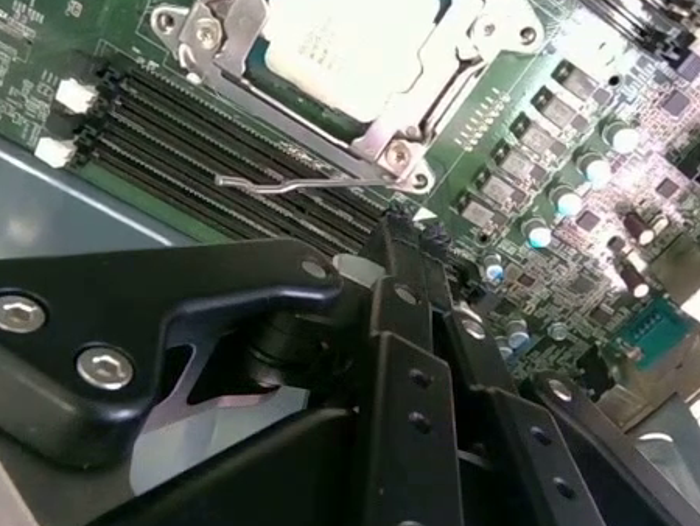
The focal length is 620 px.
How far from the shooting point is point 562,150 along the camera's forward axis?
0.670ft

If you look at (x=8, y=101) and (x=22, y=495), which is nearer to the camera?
(x=22, y=495)

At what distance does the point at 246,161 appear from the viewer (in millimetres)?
210

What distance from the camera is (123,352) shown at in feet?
0.244

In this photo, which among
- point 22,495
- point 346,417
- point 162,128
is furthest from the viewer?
point 162,128

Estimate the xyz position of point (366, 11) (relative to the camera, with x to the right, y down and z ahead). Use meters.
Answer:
(0.005, -0.072, 0.179)

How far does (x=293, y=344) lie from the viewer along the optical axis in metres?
0.107

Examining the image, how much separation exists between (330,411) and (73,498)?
0.035 m

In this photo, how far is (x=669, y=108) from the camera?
0.647ft

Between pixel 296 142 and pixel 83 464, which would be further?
pixel 296 142

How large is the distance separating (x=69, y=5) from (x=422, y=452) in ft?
0.583

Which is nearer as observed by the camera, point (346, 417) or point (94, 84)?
point (346, 417)

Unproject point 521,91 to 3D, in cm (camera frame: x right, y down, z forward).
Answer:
(5.4, -5.4, 19.7)

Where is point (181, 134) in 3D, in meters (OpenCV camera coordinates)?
(-0.055, -0.042, 0.203)

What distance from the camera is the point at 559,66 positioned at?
193mm

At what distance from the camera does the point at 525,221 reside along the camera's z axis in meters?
0.218

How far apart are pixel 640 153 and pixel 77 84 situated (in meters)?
0.179

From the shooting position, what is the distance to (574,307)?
23.6 cm

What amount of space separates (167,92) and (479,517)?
6.47 inches

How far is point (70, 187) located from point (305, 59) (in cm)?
9.1

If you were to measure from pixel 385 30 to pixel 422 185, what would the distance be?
5.4 centimetres

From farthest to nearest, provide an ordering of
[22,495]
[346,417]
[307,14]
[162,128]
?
[162,128]
[307,14]
[346,417]
[22,495]

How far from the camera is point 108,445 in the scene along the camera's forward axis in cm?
6.9
